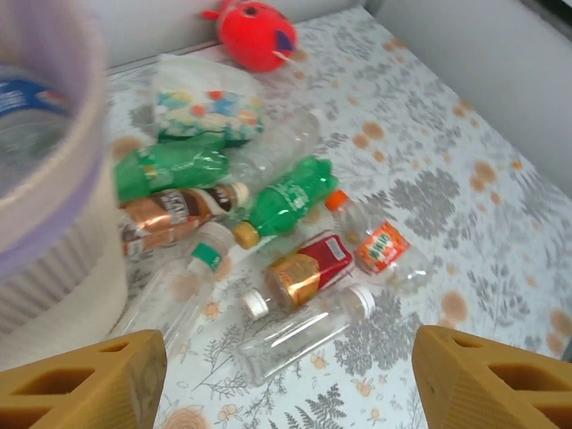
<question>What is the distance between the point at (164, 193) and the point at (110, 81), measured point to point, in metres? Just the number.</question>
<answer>0.241</answer>
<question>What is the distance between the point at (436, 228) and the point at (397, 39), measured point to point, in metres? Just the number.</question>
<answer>0.459</answer>
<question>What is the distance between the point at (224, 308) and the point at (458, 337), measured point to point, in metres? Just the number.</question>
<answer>0.340</answer>
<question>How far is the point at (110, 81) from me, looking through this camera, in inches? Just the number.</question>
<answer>19.8</answer>
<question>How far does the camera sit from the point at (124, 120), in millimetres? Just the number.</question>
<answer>477</answer>
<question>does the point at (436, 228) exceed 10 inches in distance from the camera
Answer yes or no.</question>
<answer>yes</answer>
